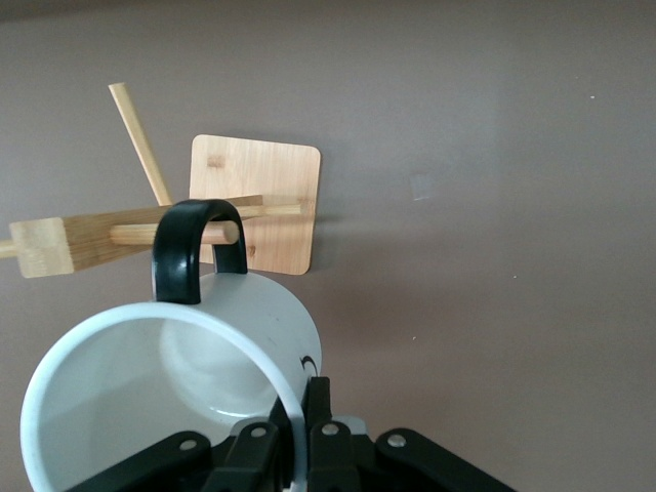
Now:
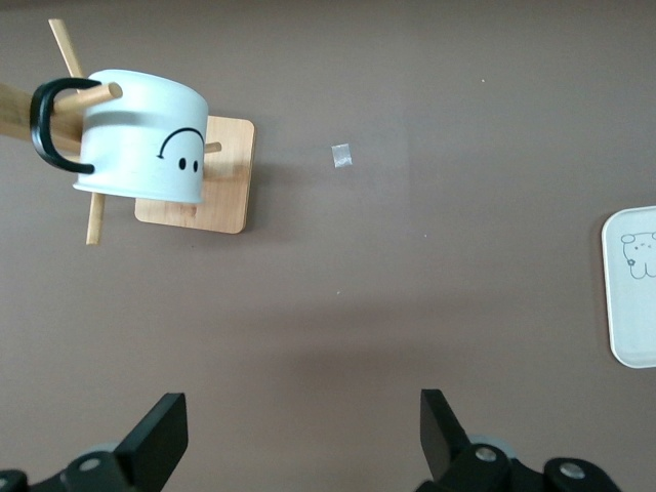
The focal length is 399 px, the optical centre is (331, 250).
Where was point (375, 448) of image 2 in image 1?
out of view
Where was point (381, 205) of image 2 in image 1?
[466, 242]
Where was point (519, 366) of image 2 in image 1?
[614, 417]
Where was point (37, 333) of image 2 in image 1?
hidden
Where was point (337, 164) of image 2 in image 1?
[416, 196]
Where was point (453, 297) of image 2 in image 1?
[544, 343]
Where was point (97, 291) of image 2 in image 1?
hidden
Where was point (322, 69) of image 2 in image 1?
[399, 84]
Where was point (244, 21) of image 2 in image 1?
[306, 26]
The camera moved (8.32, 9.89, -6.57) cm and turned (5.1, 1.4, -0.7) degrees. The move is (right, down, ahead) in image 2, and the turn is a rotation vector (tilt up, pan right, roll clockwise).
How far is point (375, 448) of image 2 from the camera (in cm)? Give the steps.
In image 1: out of view, so can't triangulate
Depth by eye ≈ 58.0 cm
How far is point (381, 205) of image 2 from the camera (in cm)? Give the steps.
In image 1: (466, 242)
Lens distortion: small
With the camera's turn undone = (466, 242) rotated by (-5.1, -1.4, 0.7) degrees = (455, 279)
Parallax in x = 455 − 381 = 74 px
Pixels from centre = 455 − 331 = 124 px
Depth = (focal length × move right − pixels from centre × move ahead) ÷ parallax = (399 × 8.32 − 124 × (-6.57)) ÷ 74 = (3319.68 − (-814.68)) ÷ 74 = 4134.36 ÷ 74 = 55.9 cm
